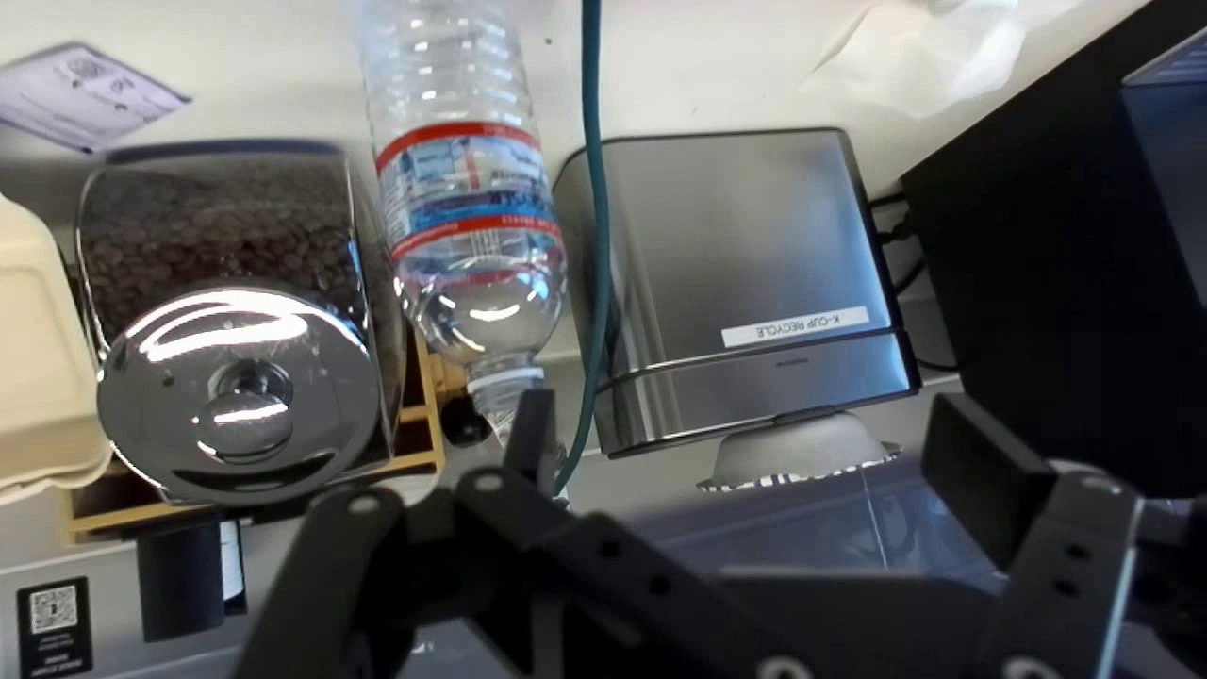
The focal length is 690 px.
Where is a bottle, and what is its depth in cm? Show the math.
Position in the image: (467, 199)
Opposite edges: (385, 230), (551, 203)
Size in the image = sqrt((551 - 385)^2 + (230 - 203)^2) = 168 px
Physical size ≈ 6.0 cm
Distance from the camera = focal length * physical size / size in the image = 690 * 6.0 / 168 = 24.6 cm
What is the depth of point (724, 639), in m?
0.073
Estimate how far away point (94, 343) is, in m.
0.345
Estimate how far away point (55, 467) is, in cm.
37.9
